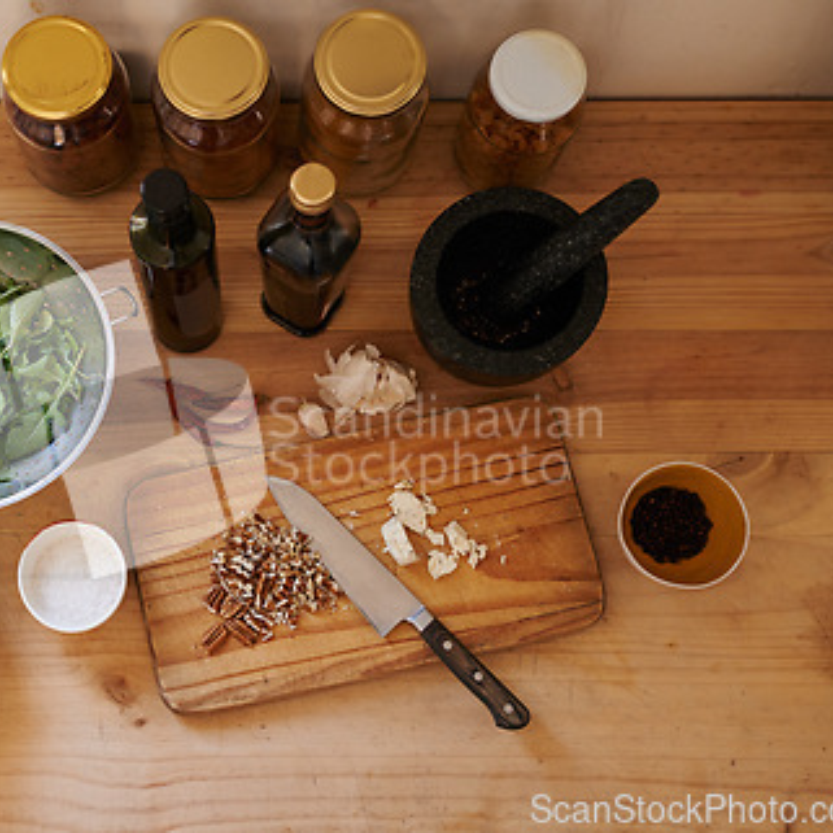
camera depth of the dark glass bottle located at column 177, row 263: 97.7 centimetres
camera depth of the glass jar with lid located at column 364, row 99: 99.7 centimetres
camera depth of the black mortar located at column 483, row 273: 108.3 centimetres
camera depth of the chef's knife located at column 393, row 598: 104.7 centimetres
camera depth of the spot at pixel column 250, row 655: 105.3 centimetres
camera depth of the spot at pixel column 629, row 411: 109.7 centimetres
